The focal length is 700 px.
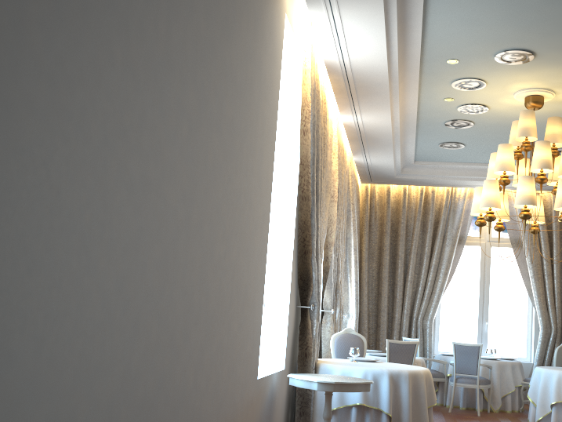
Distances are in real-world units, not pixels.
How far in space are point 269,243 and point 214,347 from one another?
3.02 m

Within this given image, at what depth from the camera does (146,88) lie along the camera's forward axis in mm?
3225

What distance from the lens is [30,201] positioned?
2.29m

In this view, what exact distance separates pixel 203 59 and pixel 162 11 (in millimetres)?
675

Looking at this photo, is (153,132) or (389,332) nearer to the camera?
(153,132)

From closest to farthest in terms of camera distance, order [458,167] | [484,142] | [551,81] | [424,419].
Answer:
[424,419] → [551,81] → [484,142] → [458,167]

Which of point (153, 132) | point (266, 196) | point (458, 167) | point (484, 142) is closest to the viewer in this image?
point (153, 132)

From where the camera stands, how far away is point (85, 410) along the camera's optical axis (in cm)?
273

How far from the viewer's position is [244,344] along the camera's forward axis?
5.37 m

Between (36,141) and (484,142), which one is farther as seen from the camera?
(484,142)

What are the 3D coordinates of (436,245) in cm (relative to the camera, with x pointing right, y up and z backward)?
(301, -66, -1339)

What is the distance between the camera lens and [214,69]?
14.0 ft

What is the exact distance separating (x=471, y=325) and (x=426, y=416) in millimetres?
12815

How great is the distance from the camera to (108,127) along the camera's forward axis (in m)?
2.84

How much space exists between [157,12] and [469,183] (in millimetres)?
10582

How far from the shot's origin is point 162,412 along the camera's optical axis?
360 cm

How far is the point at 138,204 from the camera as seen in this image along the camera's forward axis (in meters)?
3.18

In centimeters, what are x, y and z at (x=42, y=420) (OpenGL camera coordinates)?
(-82, -72, -241)

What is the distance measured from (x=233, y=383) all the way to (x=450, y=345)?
15.7m

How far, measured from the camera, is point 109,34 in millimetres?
2817

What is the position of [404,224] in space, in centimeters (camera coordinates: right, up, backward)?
(242, -27, -1359)

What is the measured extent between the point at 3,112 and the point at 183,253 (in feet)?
5.96

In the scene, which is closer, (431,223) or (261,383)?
(261,383)
